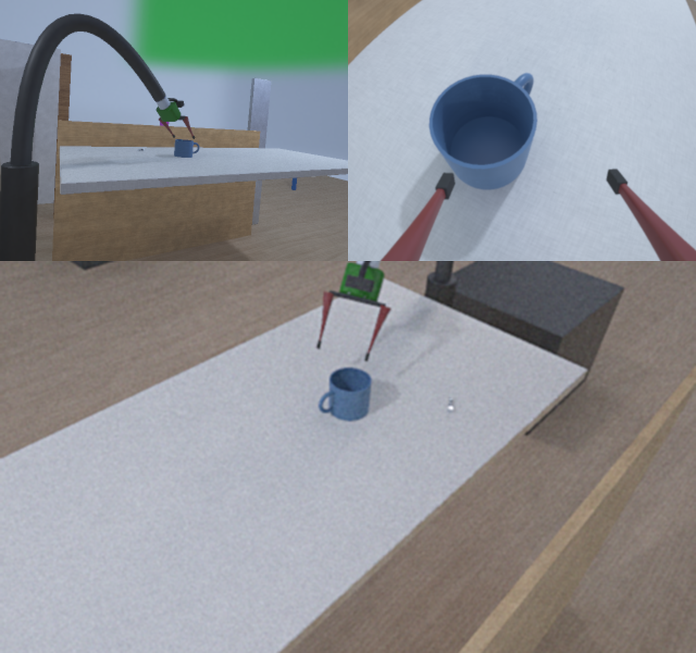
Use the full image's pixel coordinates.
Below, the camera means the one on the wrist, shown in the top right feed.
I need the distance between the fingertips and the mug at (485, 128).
5.0 in
